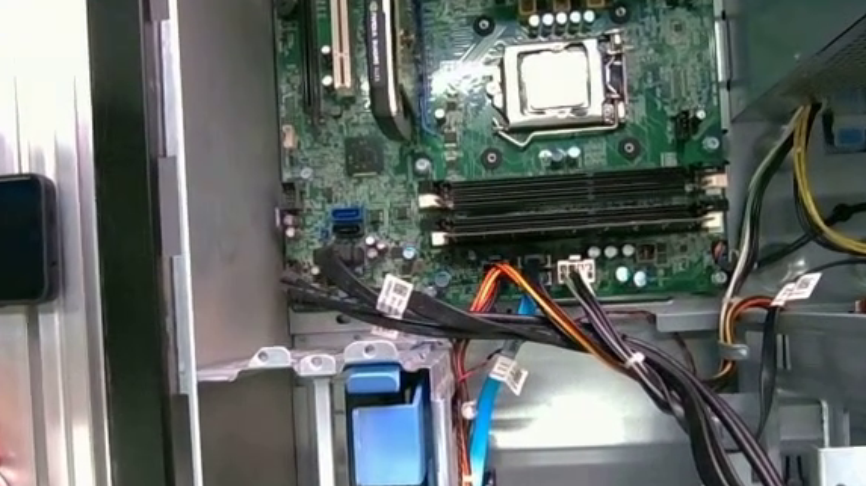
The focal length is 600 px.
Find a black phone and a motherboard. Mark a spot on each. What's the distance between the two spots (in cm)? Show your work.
Black phone: pixel (8, 212), depth ≈ 36.3 cm
Motherboard: pixel (497, 98), depth ≈ 33.2 cm
Difference in the image plane ≈ 30.3 cm
Depth difference = 36.3 - 33.2 = 3.1 cm
Total distance = √(difference in the image plane² + depth difference²) = √(30.3² + 3.1²) = 30.5 cm
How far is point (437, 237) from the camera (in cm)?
31.3
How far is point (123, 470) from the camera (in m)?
0.19
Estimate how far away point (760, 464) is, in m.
0.23
